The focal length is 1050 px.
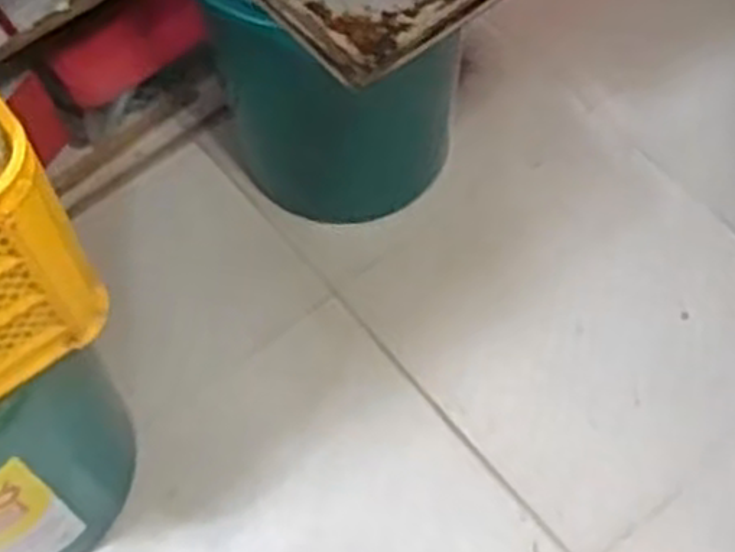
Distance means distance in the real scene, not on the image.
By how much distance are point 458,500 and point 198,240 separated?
1.941ft

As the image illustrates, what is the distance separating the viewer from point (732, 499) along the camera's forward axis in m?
1.484

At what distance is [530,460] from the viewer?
5.056 ft

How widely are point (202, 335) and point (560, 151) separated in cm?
68.2

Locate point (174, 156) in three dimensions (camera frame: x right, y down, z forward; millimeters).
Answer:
(-338, -208, 1832)

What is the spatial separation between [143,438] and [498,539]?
21.64 inches

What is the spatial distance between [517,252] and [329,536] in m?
0.555

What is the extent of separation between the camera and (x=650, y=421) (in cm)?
154.1

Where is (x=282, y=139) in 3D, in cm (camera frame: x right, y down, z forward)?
(-13.7, -21.9, 169.0)

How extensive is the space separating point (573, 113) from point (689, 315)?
16.60 inches

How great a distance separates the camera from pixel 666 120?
178.2 cm

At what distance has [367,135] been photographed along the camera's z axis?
1693 millimetres

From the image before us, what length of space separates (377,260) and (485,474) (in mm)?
408

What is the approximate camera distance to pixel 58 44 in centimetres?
172.2

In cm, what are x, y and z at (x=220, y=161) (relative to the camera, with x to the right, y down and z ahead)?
(-25.6, -19.9, 182.3)

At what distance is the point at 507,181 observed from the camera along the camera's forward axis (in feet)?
5.940

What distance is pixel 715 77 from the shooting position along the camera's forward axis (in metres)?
1.961

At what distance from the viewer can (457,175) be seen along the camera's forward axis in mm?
1834
